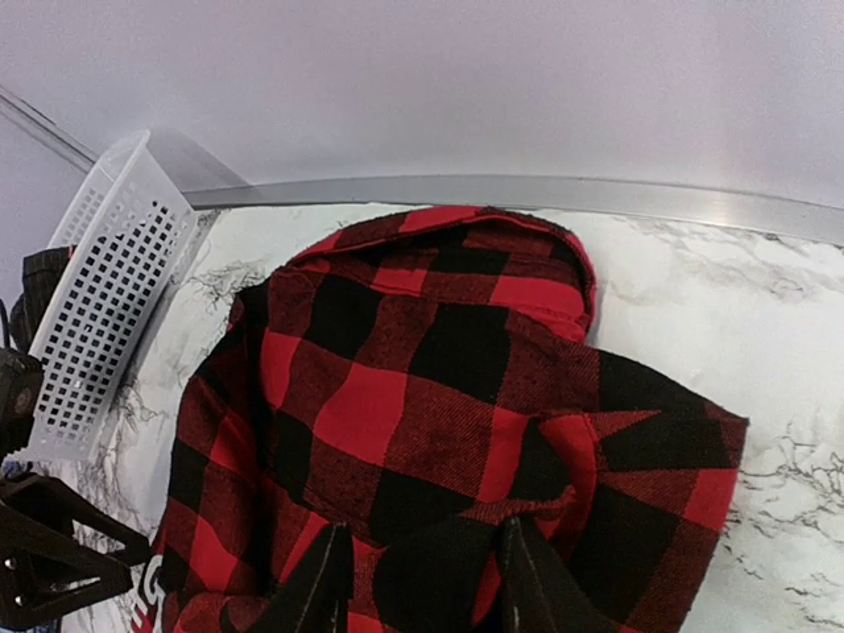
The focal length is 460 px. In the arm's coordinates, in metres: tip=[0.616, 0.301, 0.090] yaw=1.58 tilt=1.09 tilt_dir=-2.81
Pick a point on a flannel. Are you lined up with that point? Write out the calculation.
Flannel: at (405, 392)
Where the gripper would land, going straight down: (449, 544)
Offset right in the picture ≈ -0.035 m
Offset up in the picture ≈ 0.062 m
Picture right, in the arm's axes = (cos(yaw), sin(yaw)) = (cos(1.58), sin(1.58)) = (-0.009, 1.000)
Picture up, in the arm's axes = (-sin(yaw), cos(yaw)) = (-1.000, -0.009)
Move = offset right * picture right + offset up * picture up = -0.035 * (-0.009, 1.000) + 0.062 * (-1.000, -0.009) = (-0.062, -0.036) m
New position = tip + move = (0.616, 0.301) + (-0.062, -0.036) = (0.554, 0.265) m
Distance to move = sqrt((-0.062)^2 + (-0.036)^2) = 0.072 m
Lined up (within 0.02 m)? 0.072 >= 0.02, so no
